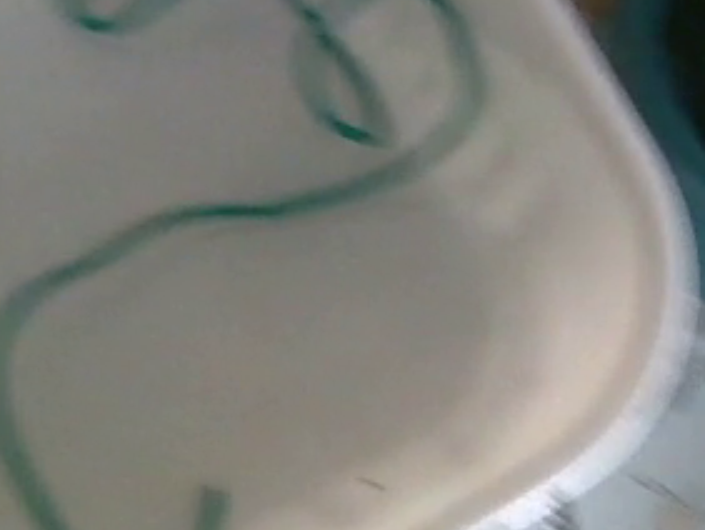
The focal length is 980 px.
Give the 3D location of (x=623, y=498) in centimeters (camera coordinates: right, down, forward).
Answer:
(6.4, 5.5, 22.1)

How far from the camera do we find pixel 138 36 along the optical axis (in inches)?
9.95

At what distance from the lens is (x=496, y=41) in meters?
0.208

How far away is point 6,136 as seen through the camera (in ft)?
0.789

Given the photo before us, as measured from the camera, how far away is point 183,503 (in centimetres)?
21.2

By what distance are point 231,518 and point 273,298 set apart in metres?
0.051

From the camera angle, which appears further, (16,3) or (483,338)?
(16,3)

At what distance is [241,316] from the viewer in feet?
0.749

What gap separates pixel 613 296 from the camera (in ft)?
0.623

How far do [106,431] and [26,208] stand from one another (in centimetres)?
5.6

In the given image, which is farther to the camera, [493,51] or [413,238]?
[413,238]

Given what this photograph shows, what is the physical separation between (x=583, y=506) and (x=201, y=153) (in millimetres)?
124

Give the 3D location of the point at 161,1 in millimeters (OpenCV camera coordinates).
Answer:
(-47, -66, 257)

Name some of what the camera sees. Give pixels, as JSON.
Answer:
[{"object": "green cable", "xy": [256, 208]}]

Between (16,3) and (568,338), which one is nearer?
(568,338)

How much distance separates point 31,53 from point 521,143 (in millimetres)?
122

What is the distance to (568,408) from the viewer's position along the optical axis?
0.738ft

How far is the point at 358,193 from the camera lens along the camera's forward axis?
24.1 cm
